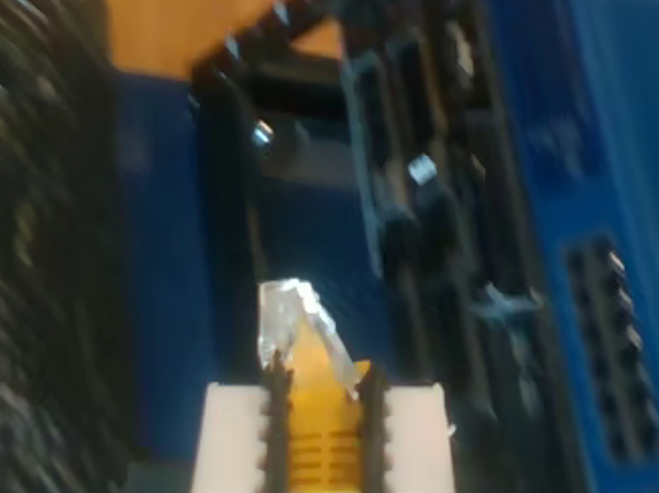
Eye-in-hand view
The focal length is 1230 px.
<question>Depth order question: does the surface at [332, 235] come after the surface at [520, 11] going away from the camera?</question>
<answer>Yes</answer>
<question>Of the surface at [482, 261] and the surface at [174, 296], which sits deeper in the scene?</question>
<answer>It's the surface at [174, 296].</answer>
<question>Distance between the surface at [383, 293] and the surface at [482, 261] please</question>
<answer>0.060 m</answer>
